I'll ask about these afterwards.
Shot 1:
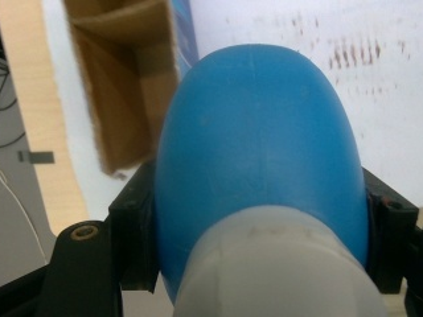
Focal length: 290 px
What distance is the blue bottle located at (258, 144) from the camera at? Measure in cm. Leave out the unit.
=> 7.4
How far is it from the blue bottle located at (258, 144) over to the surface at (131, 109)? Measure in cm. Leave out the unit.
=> 33.7
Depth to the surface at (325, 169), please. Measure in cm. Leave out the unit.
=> 7.5
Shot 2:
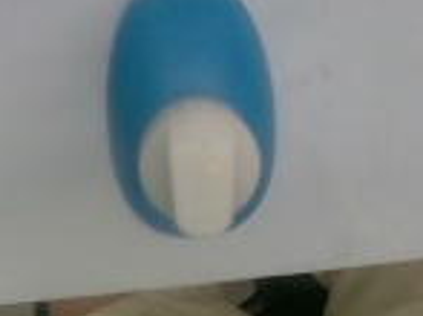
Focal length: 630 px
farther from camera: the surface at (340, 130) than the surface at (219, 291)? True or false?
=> False
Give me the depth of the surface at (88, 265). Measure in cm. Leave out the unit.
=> 37.3
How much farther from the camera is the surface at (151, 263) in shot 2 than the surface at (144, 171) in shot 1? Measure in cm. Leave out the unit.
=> 27.7
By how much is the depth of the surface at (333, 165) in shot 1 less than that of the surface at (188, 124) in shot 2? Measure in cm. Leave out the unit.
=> 8.7
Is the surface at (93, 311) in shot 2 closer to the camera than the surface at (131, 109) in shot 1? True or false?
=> False
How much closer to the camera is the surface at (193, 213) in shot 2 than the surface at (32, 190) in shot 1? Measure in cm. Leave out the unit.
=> 111.8
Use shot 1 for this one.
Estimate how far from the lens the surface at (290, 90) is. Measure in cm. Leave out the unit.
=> 7.9
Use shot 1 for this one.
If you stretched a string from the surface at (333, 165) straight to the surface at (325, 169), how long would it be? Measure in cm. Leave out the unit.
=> 0.3
